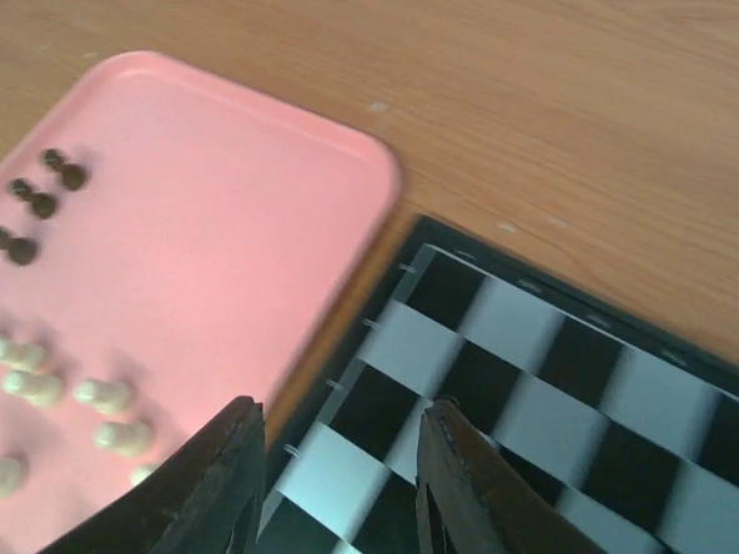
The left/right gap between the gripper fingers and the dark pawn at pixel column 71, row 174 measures 16.1 cm left.
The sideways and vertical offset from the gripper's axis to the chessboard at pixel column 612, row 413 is 10.8 cm right and 7.1 cm down.
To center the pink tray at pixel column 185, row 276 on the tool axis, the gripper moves 8.6 cm left and 5.1 cm down.
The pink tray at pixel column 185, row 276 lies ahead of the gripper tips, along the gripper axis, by 15.5 cm.
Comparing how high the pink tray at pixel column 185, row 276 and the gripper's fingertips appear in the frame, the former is higher.
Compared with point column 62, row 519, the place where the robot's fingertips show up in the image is higher.
